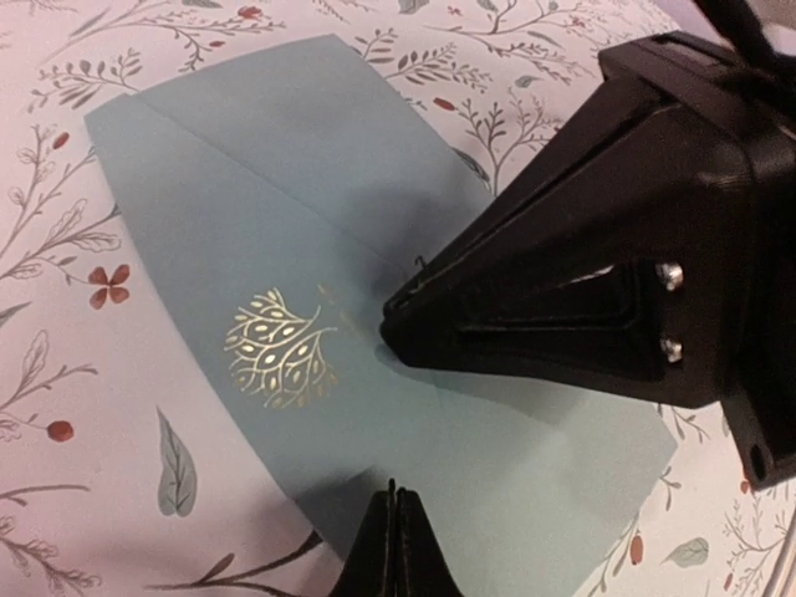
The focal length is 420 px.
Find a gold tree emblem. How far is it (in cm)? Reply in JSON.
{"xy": [280, 350], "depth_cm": 10.7}
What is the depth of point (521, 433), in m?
0.115
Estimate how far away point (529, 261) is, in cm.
7.0
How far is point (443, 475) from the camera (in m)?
0.105
